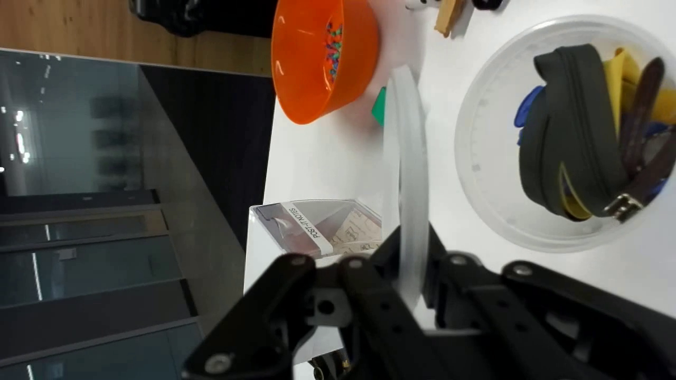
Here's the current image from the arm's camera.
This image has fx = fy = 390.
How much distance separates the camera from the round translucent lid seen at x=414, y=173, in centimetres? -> 13.4 centimetres
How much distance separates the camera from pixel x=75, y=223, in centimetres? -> 495.3 centimetres
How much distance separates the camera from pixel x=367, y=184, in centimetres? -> 46.0 centimetres
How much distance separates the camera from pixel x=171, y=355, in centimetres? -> 374.0 centimetres
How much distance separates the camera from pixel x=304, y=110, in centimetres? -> 47.3 centimetres
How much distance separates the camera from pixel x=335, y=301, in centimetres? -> 11.2 centimetres
